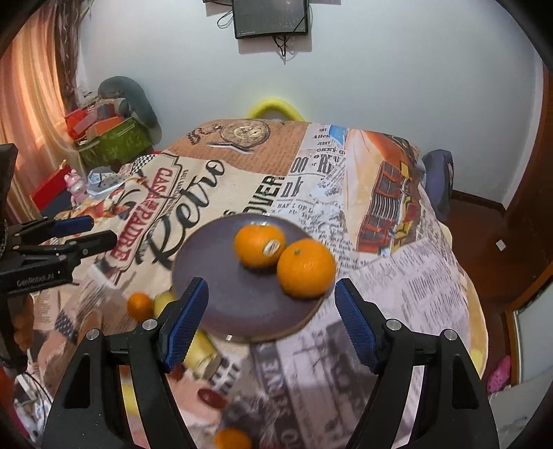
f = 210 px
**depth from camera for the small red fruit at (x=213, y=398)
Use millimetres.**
148

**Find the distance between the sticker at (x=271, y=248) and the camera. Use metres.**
0.243

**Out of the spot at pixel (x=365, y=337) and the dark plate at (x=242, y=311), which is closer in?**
spot at pixel (x=365, y=337)

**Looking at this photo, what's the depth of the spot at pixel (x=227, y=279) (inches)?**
10.2

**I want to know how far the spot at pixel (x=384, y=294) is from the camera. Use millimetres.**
227

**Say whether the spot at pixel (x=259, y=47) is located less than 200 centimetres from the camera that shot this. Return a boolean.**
true

